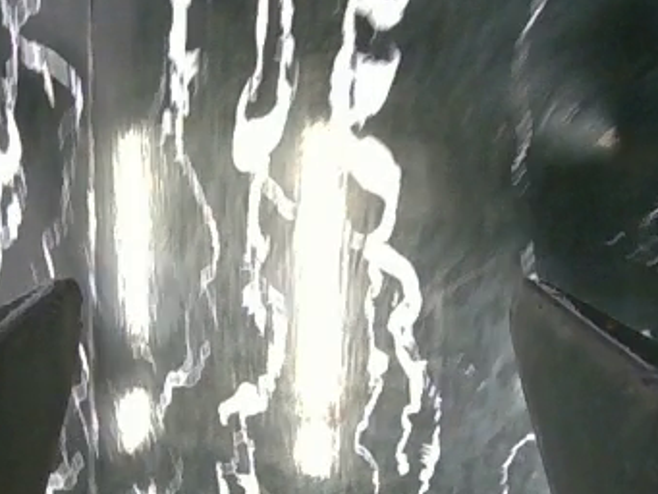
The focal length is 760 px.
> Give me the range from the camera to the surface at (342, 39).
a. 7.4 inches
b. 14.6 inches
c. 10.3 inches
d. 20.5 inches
c. 10.3 inches
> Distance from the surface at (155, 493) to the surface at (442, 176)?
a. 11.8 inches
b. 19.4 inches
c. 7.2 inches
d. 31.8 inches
c. 7.2 inches
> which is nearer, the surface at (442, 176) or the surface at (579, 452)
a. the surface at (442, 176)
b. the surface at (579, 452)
b. the surface at (579, 452)
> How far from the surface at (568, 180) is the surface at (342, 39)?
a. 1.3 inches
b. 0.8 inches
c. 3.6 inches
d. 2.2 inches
c. 3.6 inches
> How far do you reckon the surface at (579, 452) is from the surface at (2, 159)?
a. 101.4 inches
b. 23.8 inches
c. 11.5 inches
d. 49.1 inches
c. 11.5 inches
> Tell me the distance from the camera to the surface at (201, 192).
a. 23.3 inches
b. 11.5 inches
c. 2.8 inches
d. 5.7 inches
b. 11.5 inches
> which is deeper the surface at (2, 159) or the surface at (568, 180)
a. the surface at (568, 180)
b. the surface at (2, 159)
b. the surface at (2, 159)
